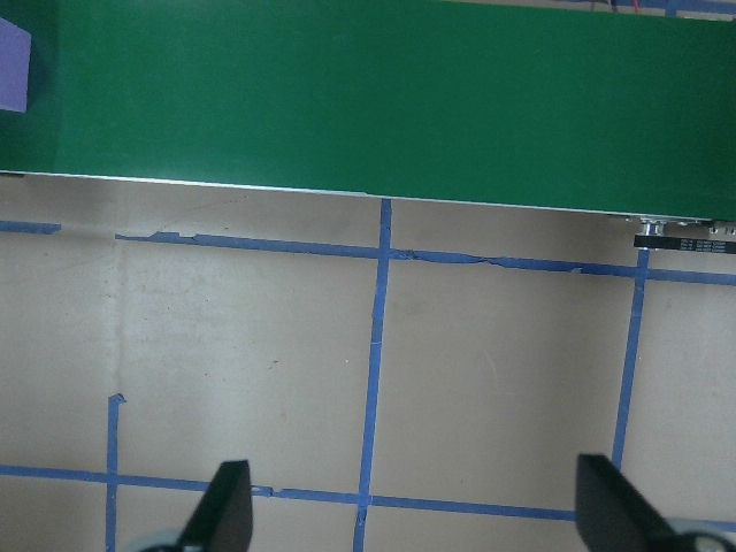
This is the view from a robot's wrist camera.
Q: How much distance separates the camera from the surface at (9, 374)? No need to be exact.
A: 52 centimetres
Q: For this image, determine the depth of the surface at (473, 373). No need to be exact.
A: 51 centimetres
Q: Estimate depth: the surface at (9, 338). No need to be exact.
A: 52 centimetres
